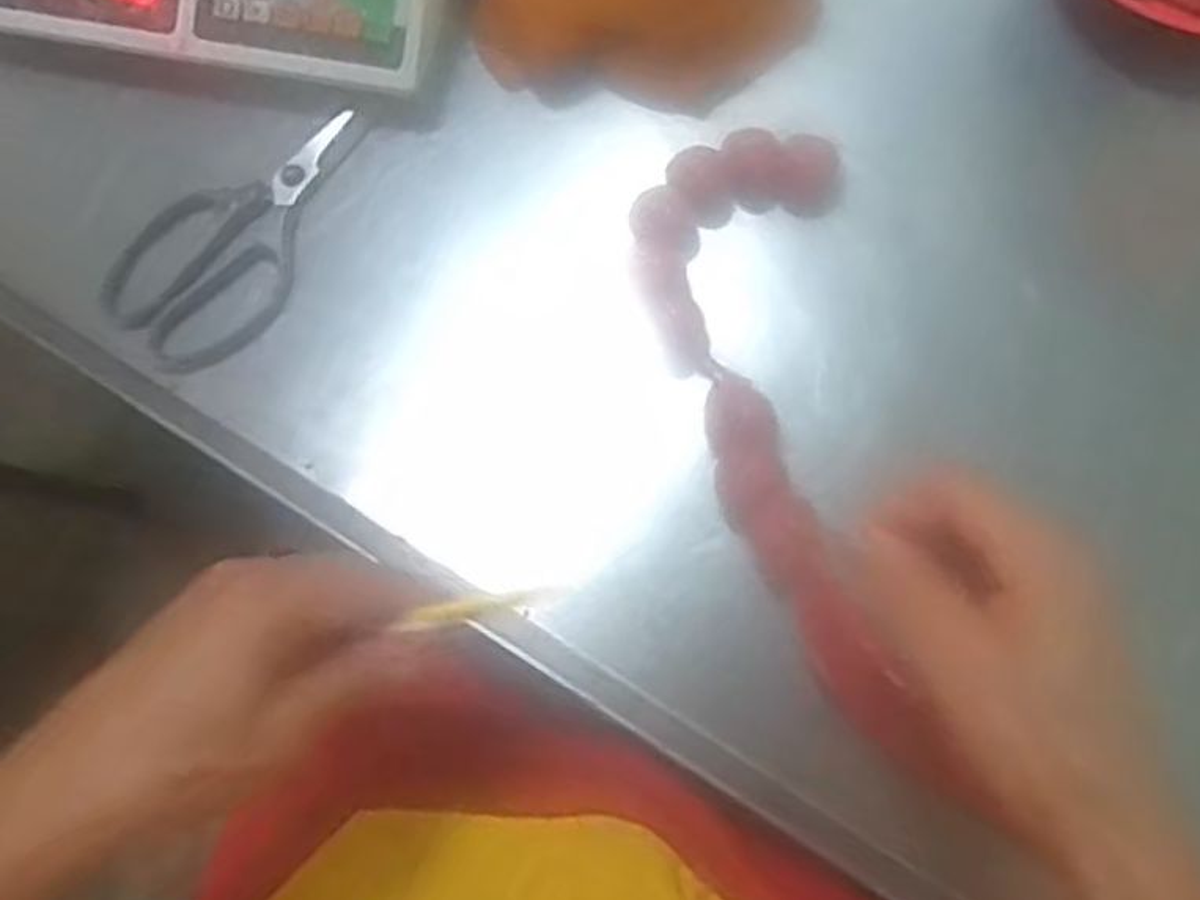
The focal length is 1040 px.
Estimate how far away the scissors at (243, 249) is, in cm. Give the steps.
Edge pixels: (131, 333), (355, 111)
Physical span across the line of sight ≈ 18.0 cm
Apparent span = √((355 - 131)² + (333 - 111)²) = 315 px
Distance from the camera = focal length · physical span / apparent span = 1040 · 18.0 / 315 = 59.4 cm
